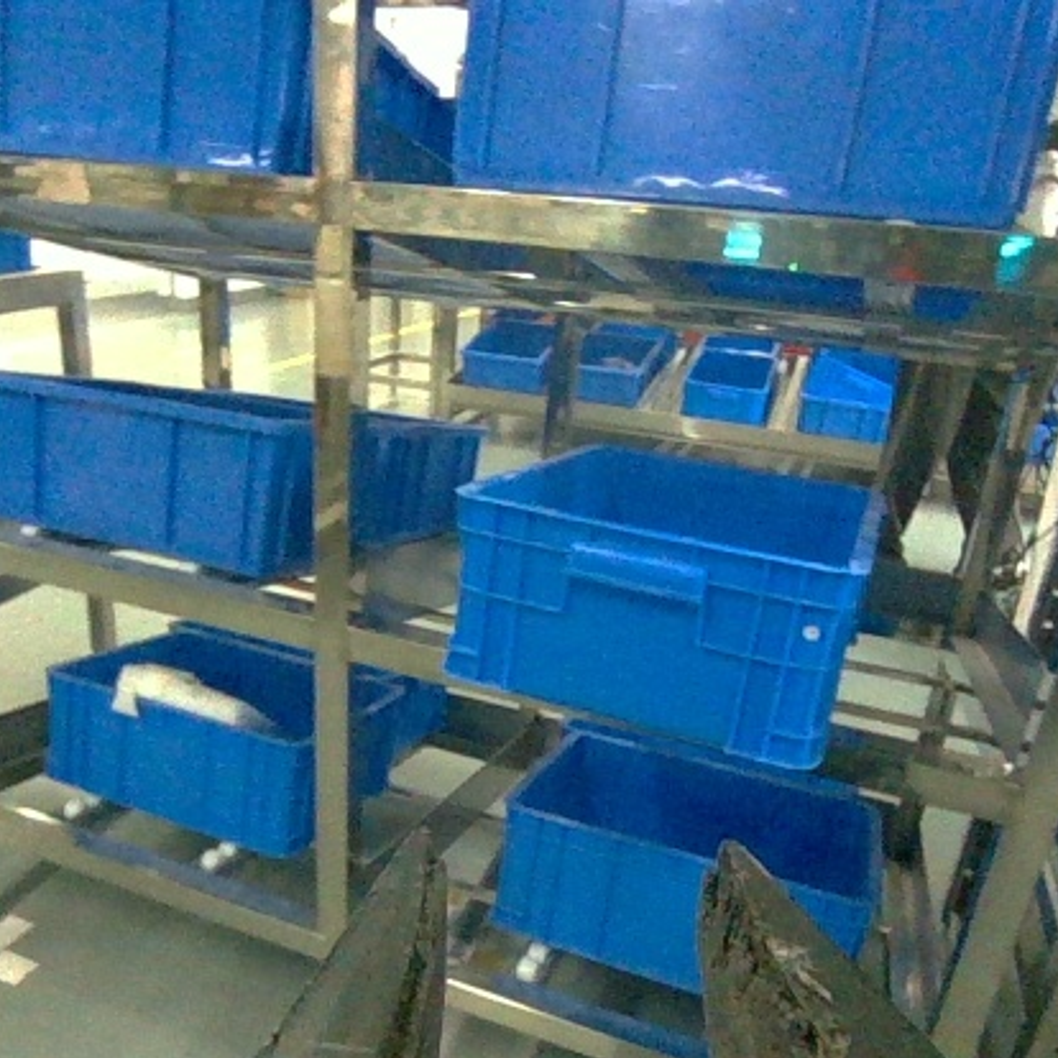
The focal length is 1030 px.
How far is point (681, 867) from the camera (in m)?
1.12
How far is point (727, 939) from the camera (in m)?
0.09
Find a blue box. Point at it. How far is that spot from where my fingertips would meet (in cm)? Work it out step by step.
Where the fingertips would meet: at (568, 871), depth ≈ 10.1 cm
Blue box: at (681, 100), depth ≈ 76.5 cm
Ahead = object depth - fingertip depth = 76.5 - 10.1 = 66.4 cm
Right of the fingertips ≈ 14.4 cm
Down from the fingertips ≈ -42.8 cm
Straight-line distance = sqrt(ahead^2 + right^2 + down^2) = sqrt(66.4^2 + 14.4^2 + (-42.8)^2) = 80.3 cm
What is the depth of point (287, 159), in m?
0.97
